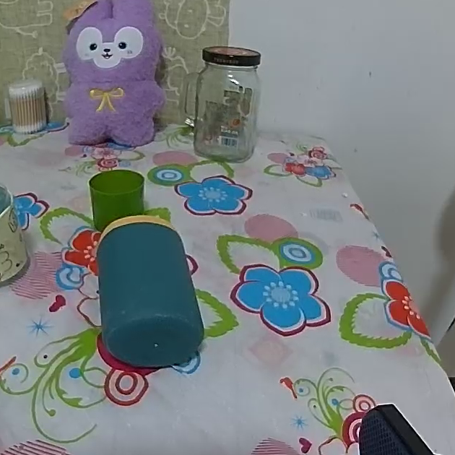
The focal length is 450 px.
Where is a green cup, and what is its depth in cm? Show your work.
Location: (118, 190)
Edge pixels: (91, 202), (143, 196)
Apparent size = √((143 − 91)² + (202 − 196)²) = 52 px
Actual size ≈ 4.8 cm
Distance = focal length × actual size ÷ apparent size = 450 × 4.8 ÷ 52 = 41.5 cm
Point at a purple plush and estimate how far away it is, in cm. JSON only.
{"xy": [114, 95], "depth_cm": 54.3}
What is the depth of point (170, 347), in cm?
27.7
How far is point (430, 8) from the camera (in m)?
0.512
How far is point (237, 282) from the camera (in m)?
0.363
